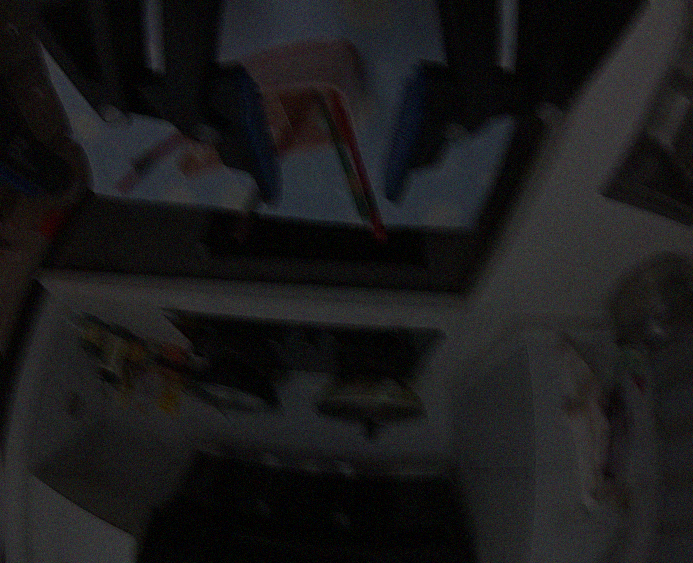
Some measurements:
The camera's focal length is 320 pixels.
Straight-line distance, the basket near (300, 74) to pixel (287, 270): 54.6 cm.
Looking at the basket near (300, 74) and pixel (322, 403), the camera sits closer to the basket near (300, 74).
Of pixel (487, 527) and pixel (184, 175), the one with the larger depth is pixel (487, 527).
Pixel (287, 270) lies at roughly 75.4 cm from the camera.
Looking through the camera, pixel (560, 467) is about 49.4 cm away.
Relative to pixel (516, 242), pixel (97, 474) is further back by 43.4 cm.
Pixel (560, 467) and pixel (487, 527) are 27.5 cm apart.
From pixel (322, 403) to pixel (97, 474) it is 113.9 cm.
